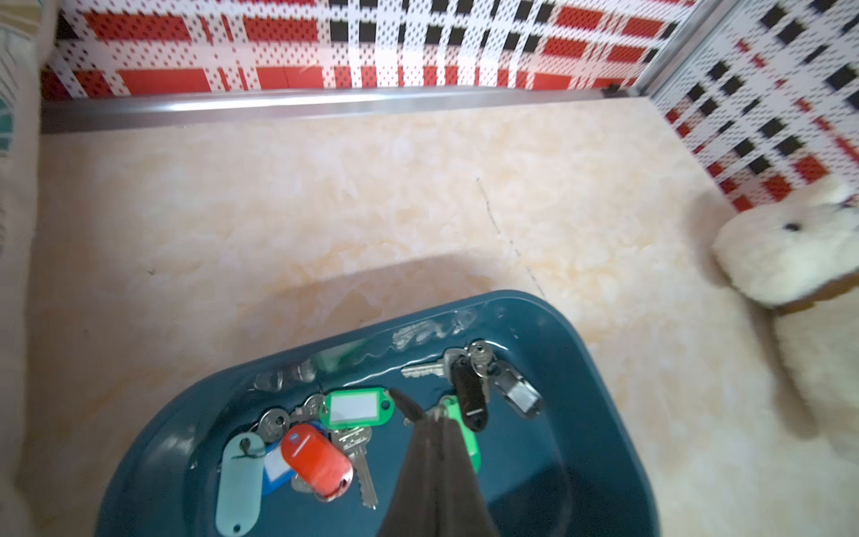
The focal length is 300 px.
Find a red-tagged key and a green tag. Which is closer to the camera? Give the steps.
Red-tagged key: at (317, 461), depth ≈ 18.3 cm
Green tag: at (362, 407), depth ≈ 20.5 cm
Comparison: 18.3 < 20.5
Closer: red-tagged key
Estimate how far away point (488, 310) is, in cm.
21.5
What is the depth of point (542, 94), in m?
0.450
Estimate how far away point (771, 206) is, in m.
0.324
